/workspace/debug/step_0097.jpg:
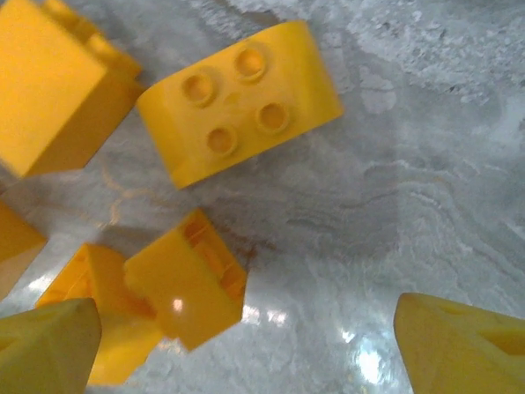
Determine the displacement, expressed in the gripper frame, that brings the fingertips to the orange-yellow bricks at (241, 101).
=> left by 0.2 centimeters / up by 5.1 centimeters / forward by 2.9 centimeters
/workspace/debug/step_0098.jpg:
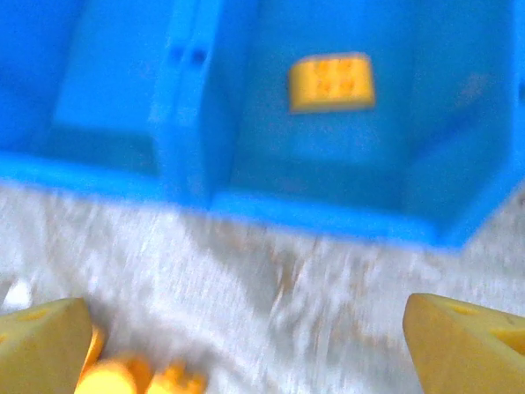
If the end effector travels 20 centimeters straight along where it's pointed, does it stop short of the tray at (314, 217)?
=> no
